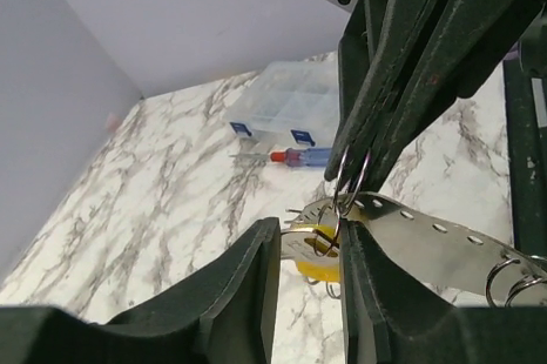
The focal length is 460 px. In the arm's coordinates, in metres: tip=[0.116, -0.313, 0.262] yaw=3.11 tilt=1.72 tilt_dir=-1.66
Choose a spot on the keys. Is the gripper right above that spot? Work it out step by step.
Keys: at (317, 242)
Spot straight below the gripper: (310, 233)
Offset right in the picture ≈ 0.002 m
Offset up in the picture ≈ -0.002 m
Picture right, in the arm's axes = (cos(yaw), sin(yaw)) = (cos(3.11), sin(3.11)) = (-1.000, 0.032)
Picture up, in the arm's axes = (-sin(yaw), cos(yaw)) = (-0.032, -1.000)
Move = offset right · picture right + offset up · picture up = 0.002 · (-1.000, 0.032) + (-0.002) · (-0.032, -1.000) = (-0.002, 0.002) m
Target = tip + move = (0.116, -0.313) + (-0.002, 0.002) = (0.114, -0.311) m
Distance to move = √((-0.002)² + 0.002²) = 0.003 m
Lined up (within 0.02 m)? 0.003 < 0.02, so yes
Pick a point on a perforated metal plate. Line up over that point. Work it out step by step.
Perforated metal plate: at (444, 245)
Spot straight below the gripper: (310, 233)
Offset right in the picture ≈ 0.039 m
Offset up in the picture ≈ 0.001 m
Picture right, in the arm's axes = (cos(yaw), sin(yaw)) = (cos(3.11), sin(3.11)) = (-1.000, 0.032)
Picture up, in the arm's axes = (-sin(yaw), cos(yaw)) = (-0.032, -1.000)
Move = offset right · picture right + offset up · picture up = 0.039 · (-1.000, 0.032) + 0.001 · (-0.032, -1.000) = (-0.039, 0.000) m
Target = tip + move = (0.116, -0.313) + (-0.039, 0.000) = (0.077, -0.313) m
Distance to move = √((-0.039)² + 0.000²) = 0.039 m
Lined up already (within 0.02 m)? 0.039 ≥ 0.02, so no
